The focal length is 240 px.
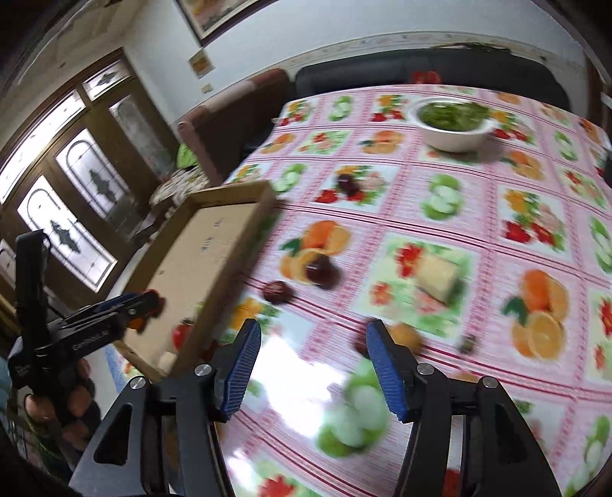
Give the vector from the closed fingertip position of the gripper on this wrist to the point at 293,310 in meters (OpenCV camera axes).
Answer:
(-0.019, 0.009, 0.095)

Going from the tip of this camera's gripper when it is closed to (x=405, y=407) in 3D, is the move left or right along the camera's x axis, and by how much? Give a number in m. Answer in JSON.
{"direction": "right", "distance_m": 0.029}

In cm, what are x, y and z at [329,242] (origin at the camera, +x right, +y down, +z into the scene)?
(1.9, -2.3, 26.2)

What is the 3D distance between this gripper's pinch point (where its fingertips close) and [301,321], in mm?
86

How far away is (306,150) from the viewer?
41.7cm

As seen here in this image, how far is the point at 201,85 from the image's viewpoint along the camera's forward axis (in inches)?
71.25

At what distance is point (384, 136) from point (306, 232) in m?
0.24

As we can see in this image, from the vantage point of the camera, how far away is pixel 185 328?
21.3 centimetres

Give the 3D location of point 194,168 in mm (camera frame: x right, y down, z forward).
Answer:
(-1217, -982, 2071)

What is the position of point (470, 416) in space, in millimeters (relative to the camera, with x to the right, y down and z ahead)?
(55, 53, 55)

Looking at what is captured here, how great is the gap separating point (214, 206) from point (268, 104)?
1418 mm

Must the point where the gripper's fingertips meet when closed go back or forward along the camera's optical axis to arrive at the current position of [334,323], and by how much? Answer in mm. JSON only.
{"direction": "forward", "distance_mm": 72}

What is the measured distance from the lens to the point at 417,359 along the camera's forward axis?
157 millimetres

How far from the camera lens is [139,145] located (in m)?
2.17

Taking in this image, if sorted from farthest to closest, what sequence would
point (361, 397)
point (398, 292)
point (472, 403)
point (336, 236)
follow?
1. point (336, 236)
2. point (398, 292)
3. point (361, 397)
4. point (472, 403)

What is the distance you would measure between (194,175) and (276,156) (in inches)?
72.52

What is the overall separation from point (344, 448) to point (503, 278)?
0.644 feet

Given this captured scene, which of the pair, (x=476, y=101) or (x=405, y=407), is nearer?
(x=405, y=407)

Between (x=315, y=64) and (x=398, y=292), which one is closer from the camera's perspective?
(x=398, y=292)

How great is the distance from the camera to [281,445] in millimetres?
145

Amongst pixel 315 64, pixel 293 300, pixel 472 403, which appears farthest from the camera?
pixel 315 64

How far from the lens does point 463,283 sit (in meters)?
0.18

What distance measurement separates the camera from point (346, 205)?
29.1 cm

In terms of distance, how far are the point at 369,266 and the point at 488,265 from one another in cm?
12.0

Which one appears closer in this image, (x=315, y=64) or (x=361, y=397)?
(x=361, y=397)

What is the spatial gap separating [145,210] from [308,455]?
132.21 inches

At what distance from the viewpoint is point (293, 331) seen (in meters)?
0.21
